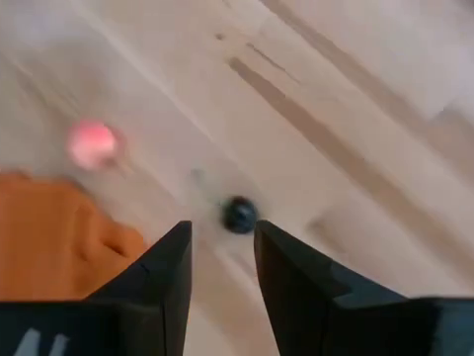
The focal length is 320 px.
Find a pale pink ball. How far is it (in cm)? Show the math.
Position in the image: (93, 144)
Edge pixels: (74, 161), (108, 128)
Apparent size = sqrt((108 - 74)^2 + (161 - 128)^2) = 47 px
Physical size: about 3.1 cm
Distance = focal length * physical size / apparent size = 320 * 3.1 / 47 = 21.1 cm
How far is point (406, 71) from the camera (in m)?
0.192
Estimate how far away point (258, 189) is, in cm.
21.2
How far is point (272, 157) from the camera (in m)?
0.210
